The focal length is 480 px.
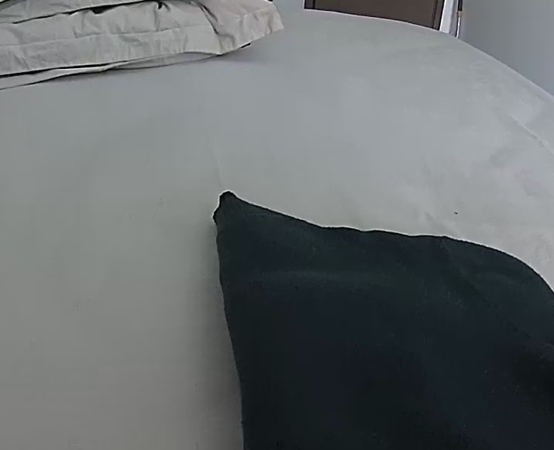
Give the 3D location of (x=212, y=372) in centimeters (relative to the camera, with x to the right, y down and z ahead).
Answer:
(-3.9, 9.1, 28.4)

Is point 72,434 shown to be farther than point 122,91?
No

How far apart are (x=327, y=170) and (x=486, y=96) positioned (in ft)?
1.940

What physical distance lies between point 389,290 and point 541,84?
2.356 m

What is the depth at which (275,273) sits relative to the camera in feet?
1.005

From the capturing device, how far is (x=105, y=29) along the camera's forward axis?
2.519 feet

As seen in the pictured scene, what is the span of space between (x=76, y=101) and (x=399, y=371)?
1.998 ft

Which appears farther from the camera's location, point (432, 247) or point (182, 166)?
point (182, 166)

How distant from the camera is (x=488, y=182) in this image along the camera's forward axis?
0.572m

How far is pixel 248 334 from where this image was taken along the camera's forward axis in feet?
0.843

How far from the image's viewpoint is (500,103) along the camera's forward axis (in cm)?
89.8

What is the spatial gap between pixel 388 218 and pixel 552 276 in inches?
7.09

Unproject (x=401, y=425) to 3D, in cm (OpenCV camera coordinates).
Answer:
(6.5, 9.6, 21.7)

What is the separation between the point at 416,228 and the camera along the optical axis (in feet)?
1.496

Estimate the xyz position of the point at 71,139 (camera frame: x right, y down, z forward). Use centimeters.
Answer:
(-24.9, -11.5, 54.9)

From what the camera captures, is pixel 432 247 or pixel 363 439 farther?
pixel 432 247

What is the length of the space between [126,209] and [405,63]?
821 mm

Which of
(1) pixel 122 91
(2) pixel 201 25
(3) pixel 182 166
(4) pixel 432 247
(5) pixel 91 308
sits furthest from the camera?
(2) pixel 201 25

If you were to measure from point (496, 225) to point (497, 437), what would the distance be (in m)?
0.315

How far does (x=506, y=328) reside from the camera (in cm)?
28.8

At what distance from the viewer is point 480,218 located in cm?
49.4

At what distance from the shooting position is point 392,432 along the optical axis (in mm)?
214

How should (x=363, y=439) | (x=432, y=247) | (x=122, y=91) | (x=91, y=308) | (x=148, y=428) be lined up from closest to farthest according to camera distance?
1. (x=363, y=439)
2. (x=148, y=428)
3. (x=91, y=308)
4. (x=432, y=247)
5. (x=122, y=91)
